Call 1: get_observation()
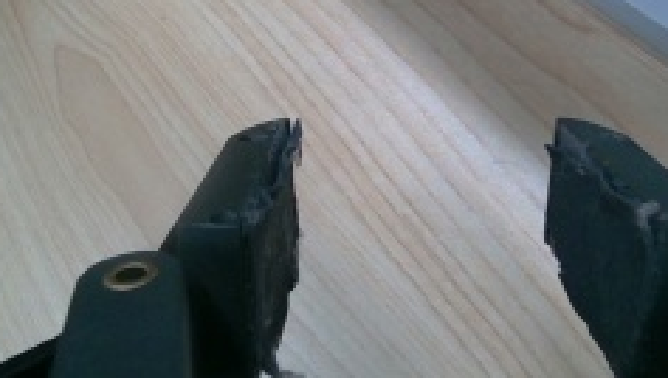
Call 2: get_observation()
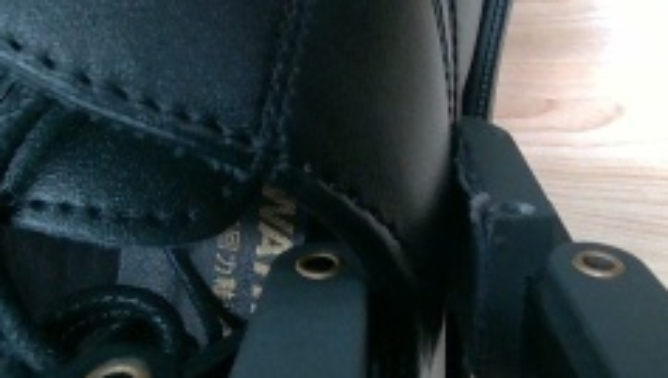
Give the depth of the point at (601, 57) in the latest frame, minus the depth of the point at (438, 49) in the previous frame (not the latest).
108 mm
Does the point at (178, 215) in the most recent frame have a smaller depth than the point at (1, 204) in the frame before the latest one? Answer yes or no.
yes
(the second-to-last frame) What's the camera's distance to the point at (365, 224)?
175 mm
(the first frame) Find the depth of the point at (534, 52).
168 mm
